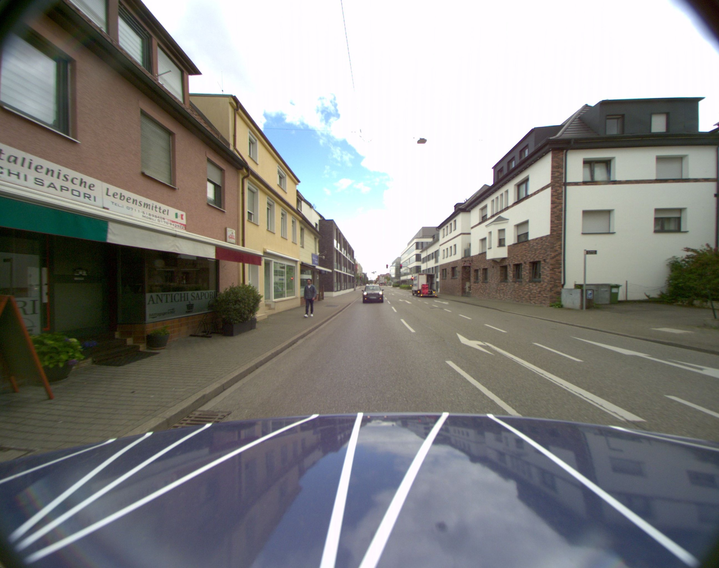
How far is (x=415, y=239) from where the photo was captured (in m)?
78.0

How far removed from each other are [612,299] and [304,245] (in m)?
18.1

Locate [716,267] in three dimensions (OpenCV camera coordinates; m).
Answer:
(16.48, -0.88, 11.72)

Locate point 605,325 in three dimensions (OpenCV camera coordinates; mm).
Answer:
(8813, 1396, 9102)

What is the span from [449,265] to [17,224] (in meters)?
34.6

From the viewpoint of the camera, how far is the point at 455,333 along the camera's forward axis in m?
7.94

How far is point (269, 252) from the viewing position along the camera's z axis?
11615 millimetres

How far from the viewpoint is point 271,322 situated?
10.3 meters

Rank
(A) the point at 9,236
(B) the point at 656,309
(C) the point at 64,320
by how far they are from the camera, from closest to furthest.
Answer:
(A) the point at 9,236, (C) the point at 64,320, (B) the point at 656,309

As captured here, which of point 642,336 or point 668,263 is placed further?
point 668,263

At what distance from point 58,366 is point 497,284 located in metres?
23.0

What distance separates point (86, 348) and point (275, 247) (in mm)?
8257

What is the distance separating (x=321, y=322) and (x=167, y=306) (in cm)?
566

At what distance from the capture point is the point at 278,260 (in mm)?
13086

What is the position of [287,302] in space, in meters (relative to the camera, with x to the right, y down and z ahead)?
(-4.05, 0.89, 14.01)

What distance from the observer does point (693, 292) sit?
42.2 ft

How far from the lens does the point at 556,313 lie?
485 inches

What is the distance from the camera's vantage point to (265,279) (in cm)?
1333

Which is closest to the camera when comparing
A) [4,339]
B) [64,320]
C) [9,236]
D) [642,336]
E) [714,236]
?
[9,236]

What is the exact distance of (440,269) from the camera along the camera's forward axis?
3795cm

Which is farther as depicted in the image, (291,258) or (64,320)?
(291,258)

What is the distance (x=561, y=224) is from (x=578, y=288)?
386cm
